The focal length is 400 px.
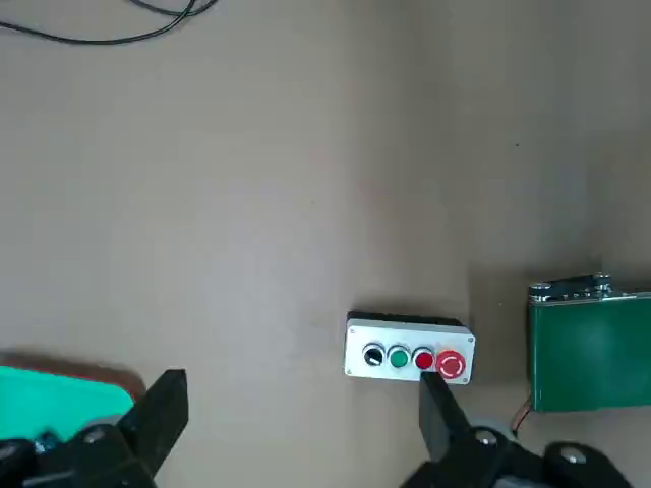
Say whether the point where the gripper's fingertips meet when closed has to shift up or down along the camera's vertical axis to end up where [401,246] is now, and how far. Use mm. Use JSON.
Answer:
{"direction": "up", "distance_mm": 55}

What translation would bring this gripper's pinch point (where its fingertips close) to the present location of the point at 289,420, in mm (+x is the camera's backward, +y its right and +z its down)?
(-458, -51, 216)

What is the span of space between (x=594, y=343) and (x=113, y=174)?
0.709 m

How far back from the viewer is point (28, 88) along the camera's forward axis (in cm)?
55.3

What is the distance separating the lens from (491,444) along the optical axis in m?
0.092

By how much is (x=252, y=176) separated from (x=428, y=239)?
0.883 ft

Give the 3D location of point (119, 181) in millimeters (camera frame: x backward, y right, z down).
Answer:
(-569, -301, -99)

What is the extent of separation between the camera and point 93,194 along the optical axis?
57.2 cm

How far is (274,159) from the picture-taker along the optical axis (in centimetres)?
56.1

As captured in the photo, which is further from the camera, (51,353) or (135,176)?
(51,353)

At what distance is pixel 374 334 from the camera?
525 mm

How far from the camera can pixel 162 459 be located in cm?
11.9

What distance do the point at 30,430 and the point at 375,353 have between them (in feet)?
1.814

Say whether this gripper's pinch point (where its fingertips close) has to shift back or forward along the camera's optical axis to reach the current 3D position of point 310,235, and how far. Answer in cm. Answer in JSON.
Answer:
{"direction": "forward", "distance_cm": 41.9}

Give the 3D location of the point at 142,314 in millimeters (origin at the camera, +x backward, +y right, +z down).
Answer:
(-595, -279, 99)

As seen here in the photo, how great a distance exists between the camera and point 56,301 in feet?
1.949

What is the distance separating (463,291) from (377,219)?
166mm

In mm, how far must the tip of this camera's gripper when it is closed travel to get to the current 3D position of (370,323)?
394

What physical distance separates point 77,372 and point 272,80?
0.531 metres

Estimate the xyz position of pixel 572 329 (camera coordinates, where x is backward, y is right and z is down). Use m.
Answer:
(-0.523, 0.327, 0.107)

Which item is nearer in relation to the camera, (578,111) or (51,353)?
(578,111)

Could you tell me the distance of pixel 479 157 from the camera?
0.556 meters

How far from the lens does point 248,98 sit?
550 mm

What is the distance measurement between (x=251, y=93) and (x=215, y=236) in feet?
0.688
